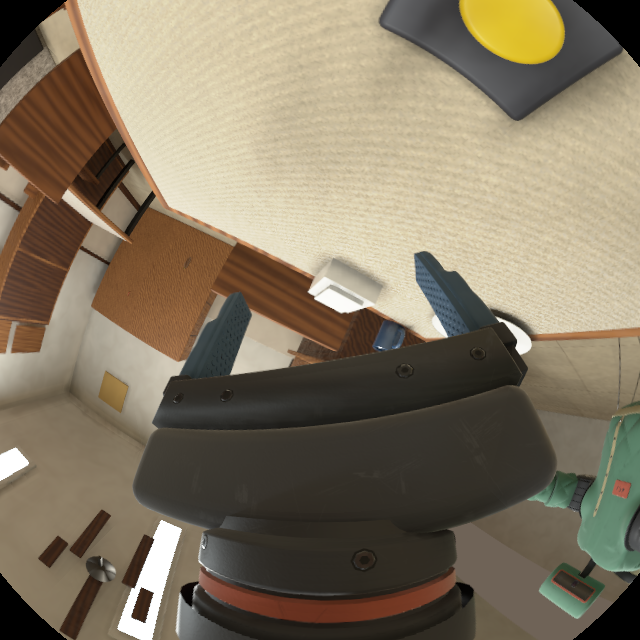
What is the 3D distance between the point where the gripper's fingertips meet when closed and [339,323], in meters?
0.651

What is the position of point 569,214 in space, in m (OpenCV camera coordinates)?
(0.233, -0.099, 0.128)

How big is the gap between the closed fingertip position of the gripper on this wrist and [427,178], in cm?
16.6

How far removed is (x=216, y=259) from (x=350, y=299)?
296.3 centimetres

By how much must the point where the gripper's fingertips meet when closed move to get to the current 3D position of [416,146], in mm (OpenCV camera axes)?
(83, -135, 20)

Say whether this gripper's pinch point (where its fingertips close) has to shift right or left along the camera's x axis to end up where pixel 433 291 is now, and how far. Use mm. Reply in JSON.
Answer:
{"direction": "right", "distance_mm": 52}

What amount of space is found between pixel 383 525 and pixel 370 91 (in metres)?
0.245

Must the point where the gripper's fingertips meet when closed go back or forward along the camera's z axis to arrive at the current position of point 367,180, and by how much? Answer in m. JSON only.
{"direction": "forward", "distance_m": 0.093}

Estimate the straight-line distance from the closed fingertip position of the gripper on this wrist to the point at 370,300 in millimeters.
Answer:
354

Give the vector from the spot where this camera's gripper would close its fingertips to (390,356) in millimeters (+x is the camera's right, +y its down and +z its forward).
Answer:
(14, 32, -88)

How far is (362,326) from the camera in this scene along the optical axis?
64.12 inches

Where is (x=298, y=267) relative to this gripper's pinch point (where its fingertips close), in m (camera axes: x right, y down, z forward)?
(-0.060, -0.112, 0.467)

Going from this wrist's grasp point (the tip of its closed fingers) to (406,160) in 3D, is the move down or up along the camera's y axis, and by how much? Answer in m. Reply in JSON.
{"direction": "up", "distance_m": 0.132}

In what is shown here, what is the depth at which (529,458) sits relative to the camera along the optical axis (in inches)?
1.17

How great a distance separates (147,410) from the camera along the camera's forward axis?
2930 mm

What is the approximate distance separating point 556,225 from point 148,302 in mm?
3581

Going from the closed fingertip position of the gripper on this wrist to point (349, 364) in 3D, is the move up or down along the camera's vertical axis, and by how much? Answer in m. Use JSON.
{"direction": "down", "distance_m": 0.034}

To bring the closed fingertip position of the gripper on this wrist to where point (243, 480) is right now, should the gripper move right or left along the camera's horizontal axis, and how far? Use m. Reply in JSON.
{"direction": "left", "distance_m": 0.021}

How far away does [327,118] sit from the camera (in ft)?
0.587

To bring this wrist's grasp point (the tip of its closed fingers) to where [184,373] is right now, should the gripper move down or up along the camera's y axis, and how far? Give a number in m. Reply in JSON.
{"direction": "down", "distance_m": 0.047}
